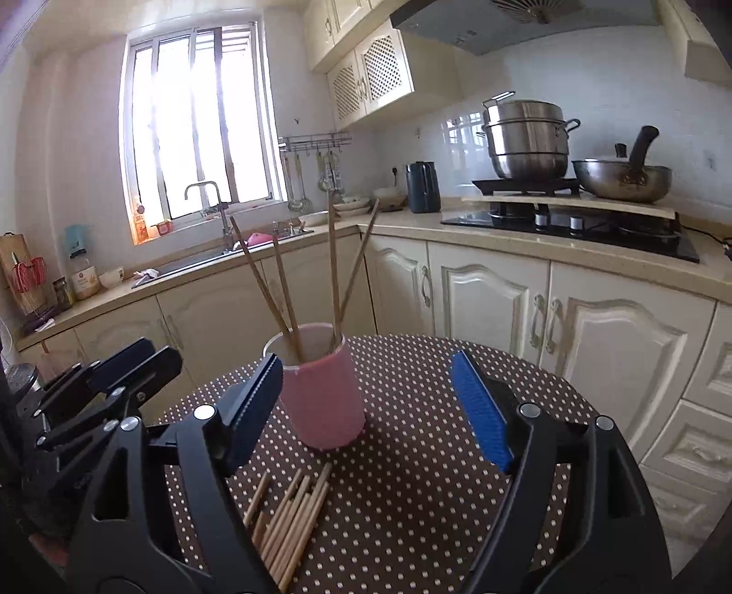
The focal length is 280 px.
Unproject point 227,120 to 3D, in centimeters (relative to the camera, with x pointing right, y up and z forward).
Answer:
(-83.8, 95.7, 133.3)

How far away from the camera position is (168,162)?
3.963 feet

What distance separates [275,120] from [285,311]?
1130mm

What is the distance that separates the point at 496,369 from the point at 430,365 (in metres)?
0.090

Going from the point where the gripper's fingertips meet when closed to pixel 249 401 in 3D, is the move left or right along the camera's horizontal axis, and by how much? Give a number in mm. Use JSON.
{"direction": "left", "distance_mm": 40}

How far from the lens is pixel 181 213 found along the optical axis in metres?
1.316

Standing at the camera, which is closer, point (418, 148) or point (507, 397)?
point (507, 397)

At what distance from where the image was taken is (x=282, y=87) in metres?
1.361

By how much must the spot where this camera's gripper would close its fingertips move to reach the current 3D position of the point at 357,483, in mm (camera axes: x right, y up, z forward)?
(-10, -147, 79)

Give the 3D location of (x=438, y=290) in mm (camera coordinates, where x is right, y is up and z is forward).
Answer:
(226, -32, 884)

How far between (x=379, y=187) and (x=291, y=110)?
77.1 centimetres

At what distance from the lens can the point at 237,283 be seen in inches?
37.61

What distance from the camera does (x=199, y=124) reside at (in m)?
1.247

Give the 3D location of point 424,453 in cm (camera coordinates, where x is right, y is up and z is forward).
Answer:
(5.4, -16.5, 23.1)

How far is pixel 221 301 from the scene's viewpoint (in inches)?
36.81

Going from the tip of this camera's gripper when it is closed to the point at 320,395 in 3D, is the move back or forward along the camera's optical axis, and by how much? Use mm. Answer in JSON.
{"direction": "forward", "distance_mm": 101}

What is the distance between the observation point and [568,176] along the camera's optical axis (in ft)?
2.395

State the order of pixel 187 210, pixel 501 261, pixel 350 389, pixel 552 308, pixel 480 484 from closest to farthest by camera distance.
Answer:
pixel 480 484, pixel 350 389, pixel 552 308, pixel 501 261, pixel 187 210

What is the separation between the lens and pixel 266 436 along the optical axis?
10.86 inches

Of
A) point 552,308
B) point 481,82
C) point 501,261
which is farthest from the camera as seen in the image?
point 481,82

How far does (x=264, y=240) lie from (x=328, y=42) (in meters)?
1.166

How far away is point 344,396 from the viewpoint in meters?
0.247

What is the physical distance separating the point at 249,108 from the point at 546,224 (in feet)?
5.508

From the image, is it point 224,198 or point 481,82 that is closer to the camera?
point 481,82

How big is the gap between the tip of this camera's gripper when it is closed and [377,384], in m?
0.236

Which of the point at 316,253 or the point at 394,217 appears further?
the point at 394,217

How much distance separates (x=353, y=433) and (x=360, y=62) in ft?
5.223
